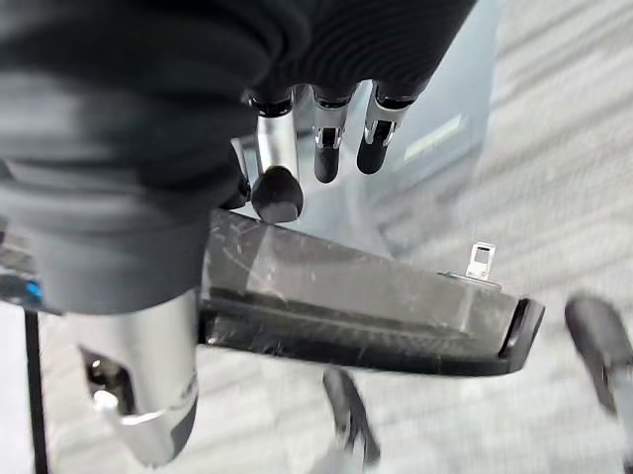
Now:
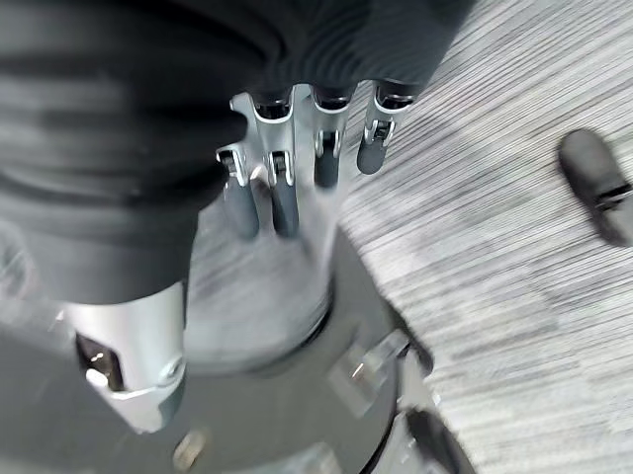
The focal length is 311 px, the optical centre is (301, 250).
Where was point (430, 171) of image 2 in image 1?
hidden
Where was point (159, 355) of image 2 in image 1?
on the gripper
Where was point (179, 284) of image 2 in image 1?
on the gripper
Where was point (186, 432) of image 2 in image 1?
out of view
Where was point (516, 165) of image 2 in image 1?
hidden
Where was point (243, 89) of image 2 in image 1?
on the gripper
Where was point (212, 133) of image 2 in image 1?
on the gripper
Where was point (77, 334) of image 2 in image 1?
on the gripper
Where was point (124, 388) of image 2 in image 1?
on the gripper
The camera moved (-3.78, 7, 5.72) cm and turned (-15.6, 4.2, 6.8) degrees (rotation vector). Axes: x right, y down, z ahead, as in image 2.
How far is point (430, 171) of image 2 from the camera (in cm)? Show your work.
In image 1: hidden, so can't triangulate
Depth by eye: about 55.3 cm
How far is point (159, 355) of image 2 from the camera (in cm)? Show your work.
In image 1: it moves with the camera, so can't triangulate
Depth by eye: about 6.3 cm
